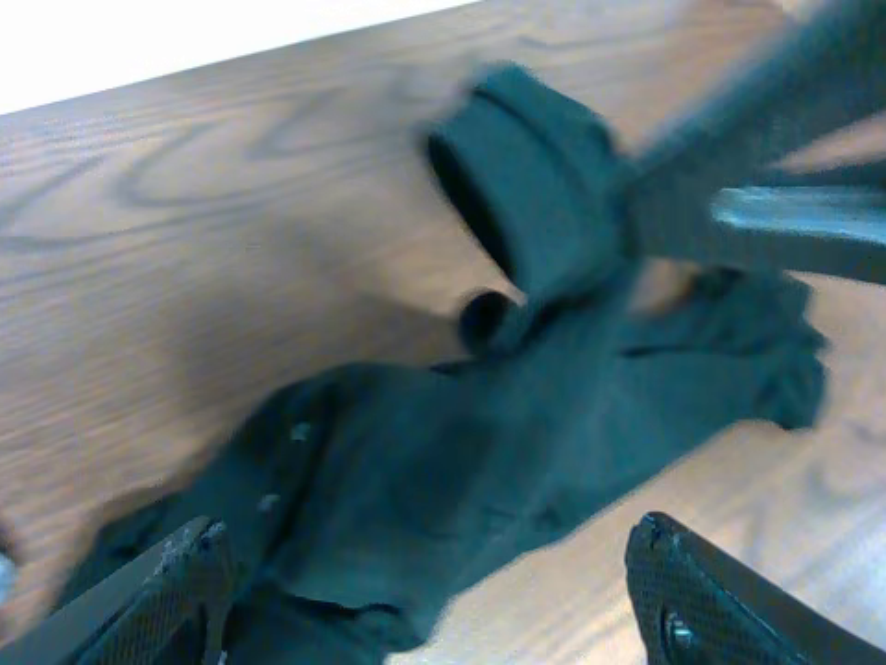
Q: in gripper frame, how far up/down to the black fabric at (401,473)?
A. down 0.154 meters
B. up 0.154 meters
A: A. down 0.154 meters
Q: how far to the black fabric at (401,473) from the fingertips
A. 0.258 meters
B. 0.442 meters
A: A. 0.258 meters
